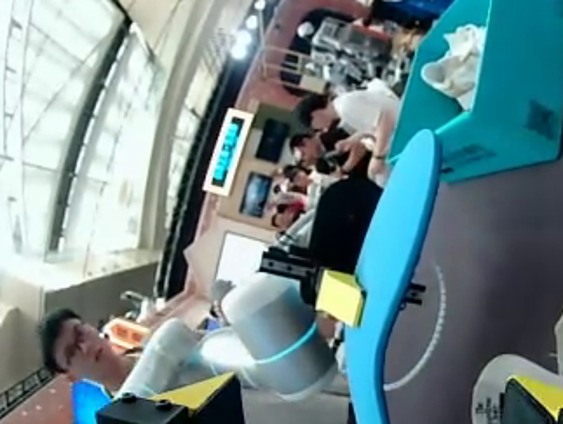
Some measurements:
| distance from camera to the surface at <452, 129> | 0.42 m |
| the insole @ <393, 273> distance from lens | 0.17 m |
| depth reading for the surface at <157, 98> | 6.78 m |
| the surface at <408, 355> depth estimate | 0.68 m |
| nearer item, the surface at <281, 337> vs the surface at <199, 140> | The surface at <281, 337> |
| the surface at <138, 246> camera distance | 7.49 m |
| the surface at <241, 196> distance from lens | 7.63 m |
